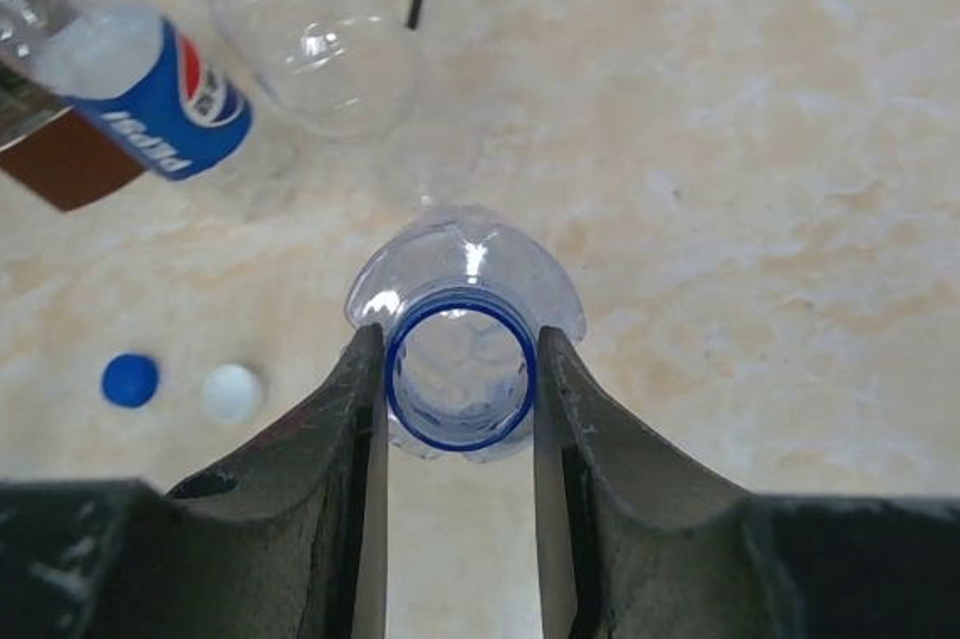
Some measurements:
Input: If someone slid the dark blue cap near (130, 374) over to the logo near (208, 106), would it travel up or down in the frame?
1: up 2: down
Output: 1
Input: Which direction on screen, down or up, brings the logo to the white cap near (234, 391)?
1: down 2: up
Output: 1
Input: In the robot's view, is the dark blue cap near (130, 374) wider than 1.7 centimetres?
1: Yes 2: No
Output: 1
